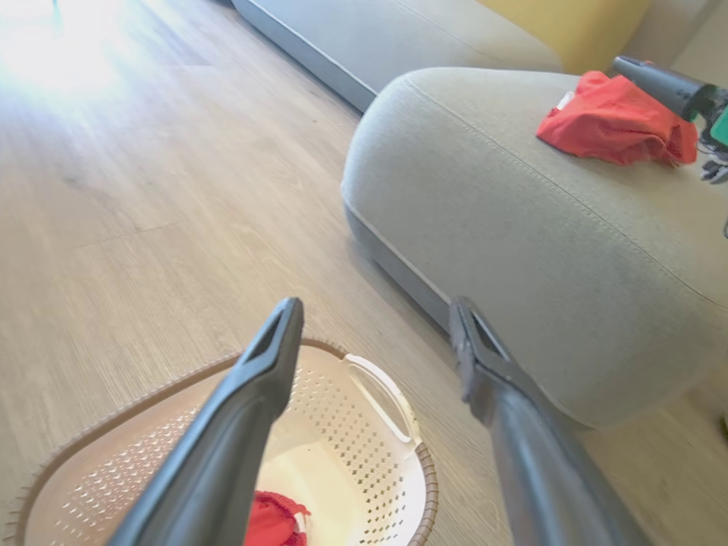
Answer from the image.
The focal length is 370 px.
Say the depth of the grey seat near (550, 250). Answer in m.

0.425 m

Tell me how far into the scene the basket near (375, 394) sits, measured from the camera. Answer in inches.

15.2 in

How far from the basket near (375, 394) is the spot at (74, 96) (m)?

0.912 m

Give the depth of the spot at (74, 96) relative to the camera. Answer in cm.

80.4 cm

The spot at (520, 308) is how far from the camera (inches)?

18.5 in

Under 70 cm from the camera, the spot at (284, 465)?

Yes

